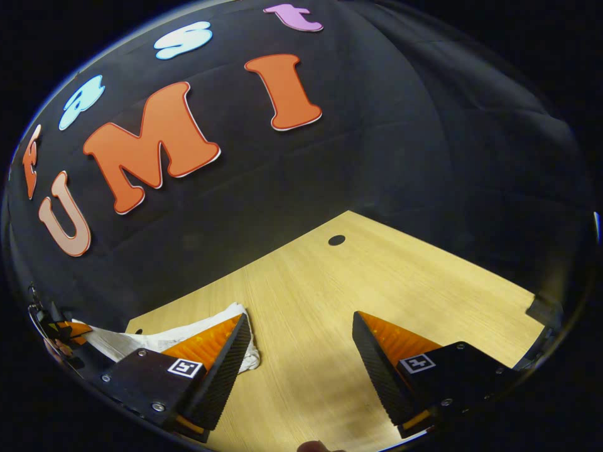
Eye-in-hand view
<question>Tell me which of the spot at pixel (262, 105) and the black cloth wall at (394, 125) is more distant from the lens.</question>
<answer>the black cloth wall at (394, 125)</answer>
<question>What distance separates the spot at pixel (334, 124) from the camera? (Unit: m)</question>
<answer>approximately 0.553 m</answer>
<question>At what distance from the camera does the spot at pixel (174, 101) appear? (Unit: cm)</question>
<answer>approximately 34.4 cm</answer>
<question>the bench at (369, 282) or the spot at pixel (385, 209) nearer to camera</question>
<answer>the bench at (369, 282)</answer>
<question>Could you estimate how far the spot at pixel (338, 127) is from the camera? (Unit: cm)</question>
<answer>approximately 56.2 cm</answer>
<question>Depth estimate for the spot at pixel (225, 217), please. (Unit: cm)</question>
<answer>approximately 55.2 cm</answer>
